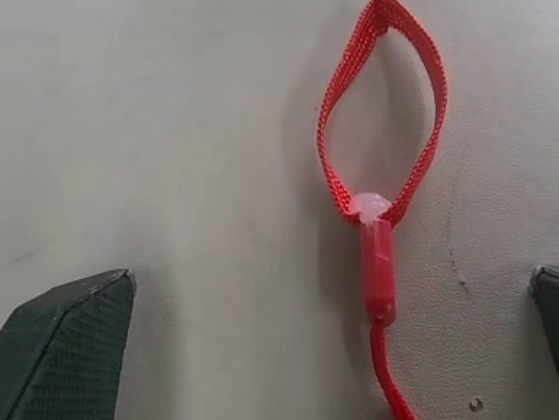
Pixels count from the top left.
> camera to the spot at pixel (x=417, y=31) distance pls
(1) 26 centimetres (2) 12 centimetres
2
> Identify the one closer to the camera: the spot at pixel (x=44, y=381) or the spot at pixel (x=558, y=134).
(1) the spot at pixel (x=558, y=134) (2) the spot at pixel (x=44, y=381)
2
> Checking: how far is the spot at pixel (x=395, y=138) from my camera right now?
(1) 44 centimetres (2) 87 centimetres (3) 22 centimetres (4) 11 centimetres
4
